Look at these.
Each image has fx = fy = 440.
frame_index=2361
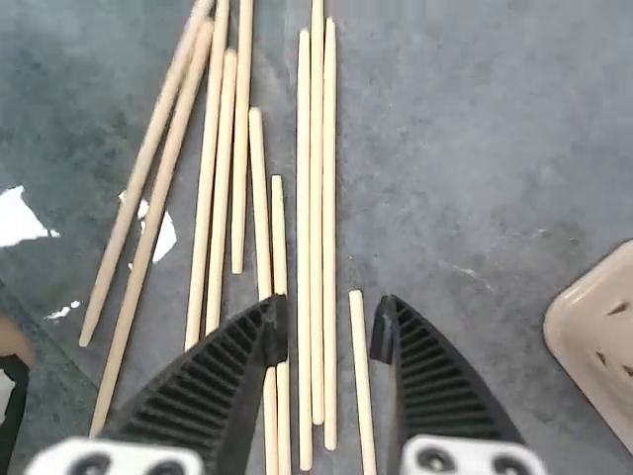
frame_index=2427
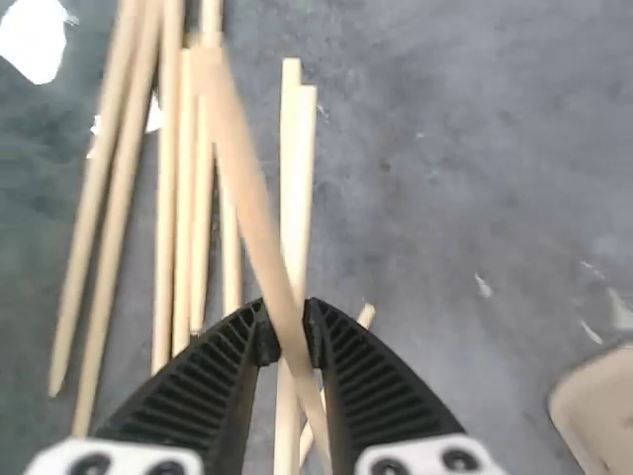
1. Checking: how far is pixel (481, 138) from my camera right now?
15.1 centimeters
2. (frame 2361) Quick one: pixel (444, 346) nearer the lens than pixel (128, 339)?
Yes
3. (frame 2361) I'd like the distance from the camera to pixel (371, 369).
20.4 centimeters
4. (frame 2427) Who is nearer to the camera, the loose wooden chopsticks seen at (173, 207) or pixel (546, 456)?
The loose wooden chopsticks seen at (173, 207)
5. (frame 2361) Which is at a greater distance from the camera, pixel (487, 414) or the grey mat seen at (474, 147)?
The grey mat seen at (474, 147)
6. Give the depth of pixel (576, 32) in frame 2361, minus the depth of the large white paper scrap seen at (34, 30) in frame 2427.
6.8 centimeters
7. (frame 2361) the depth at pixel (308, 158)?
20.2 centimeters
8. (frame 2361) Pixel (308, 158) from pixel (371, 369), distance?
10.1 centimeters
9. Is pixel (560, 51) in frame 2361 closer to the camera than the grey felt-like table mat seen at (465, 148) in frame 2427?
No
